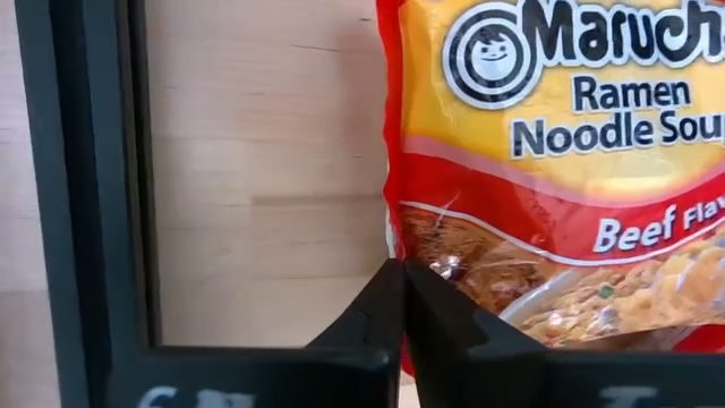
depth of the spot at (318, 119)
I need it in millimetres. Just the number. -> 121
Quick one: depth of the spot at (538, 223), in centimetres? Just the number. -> 8.7
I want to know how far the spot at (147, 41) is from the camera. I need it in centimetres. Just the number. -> 10.5
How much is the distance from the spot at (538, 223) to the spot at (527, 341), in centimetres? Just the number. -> 3.5
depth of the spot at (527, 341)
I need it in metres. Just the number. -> 0.061
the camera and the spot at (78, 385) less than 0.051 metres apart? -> No
